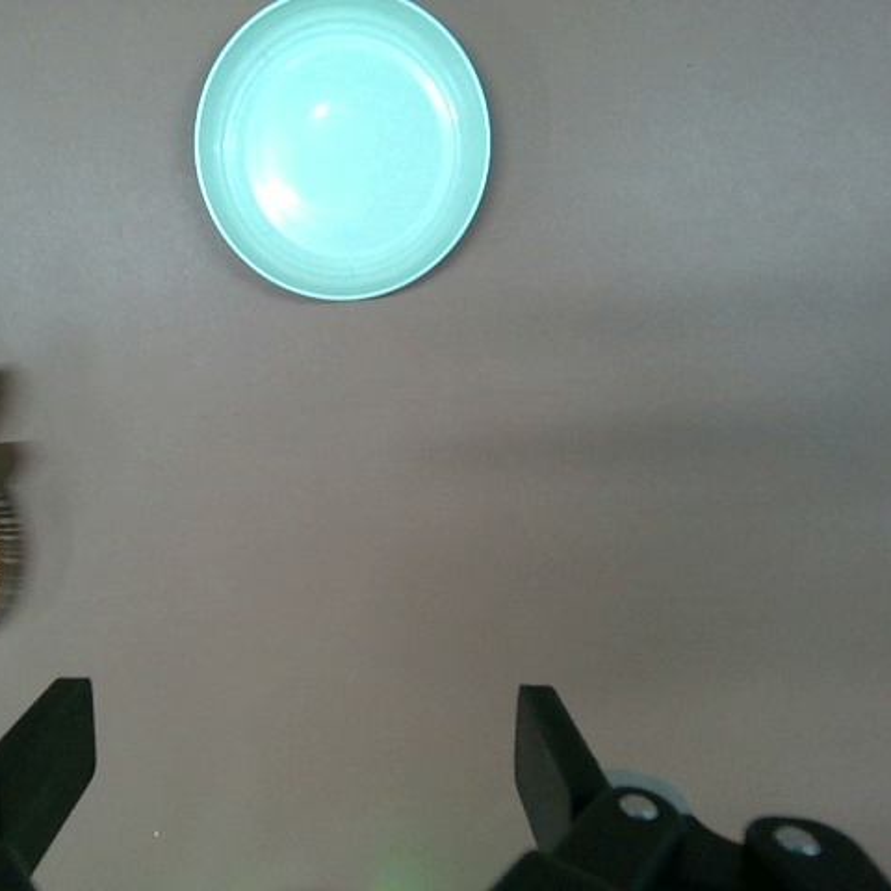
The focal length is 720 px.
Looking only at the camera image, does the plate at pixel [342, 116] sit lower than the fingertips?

no

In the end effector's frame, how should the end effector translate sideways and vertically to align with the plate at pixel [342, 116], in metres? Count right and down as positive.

0.004, -0.265

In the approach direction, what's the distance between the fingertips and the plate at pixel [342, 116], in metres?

0.355

